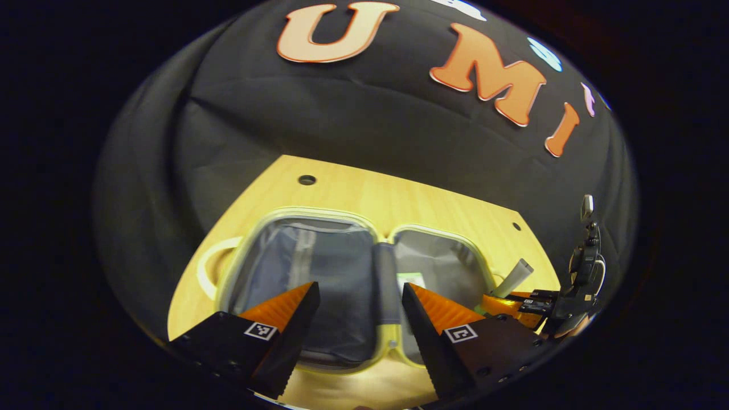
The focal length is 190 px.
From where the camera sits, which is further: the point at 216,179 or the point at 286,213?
the point at 216,179

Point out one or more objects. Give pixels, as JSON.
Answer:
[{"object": "pale tube", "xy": [513, 278]}]

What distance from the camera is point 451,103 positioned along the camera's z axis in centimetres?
39.5

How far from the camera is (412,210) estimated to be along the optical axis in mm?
564

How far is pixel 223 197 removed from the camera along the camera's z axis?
0.553 m

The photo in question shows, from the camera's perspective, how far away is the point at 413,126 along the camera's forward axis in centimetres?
48.0

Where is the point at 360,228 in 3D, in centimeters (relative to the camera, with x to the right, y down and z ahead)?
(-0.8, 4.7, 35.1)

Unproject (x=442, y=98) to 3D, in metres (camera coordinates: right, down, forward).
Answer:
(0.222, -0.348, 0.387)

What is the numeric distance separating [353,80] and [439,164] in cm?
42.3

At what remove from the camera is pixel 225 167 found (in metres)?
0.547

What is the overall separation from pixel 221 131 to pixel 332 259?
647 millimetres

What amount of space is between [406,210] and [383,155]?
0.219 metres

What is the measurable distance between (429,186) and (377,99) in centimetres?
41.9

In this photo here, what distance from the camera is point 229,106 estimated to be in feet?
1.288

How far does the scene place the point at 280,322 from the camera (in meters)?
0.073

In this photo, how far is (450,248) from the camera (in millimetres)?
380

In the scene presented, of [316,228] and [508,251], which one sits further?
[508,251]

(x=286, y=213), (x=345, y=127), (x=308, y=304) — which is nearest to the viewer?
(x=308, y=304)
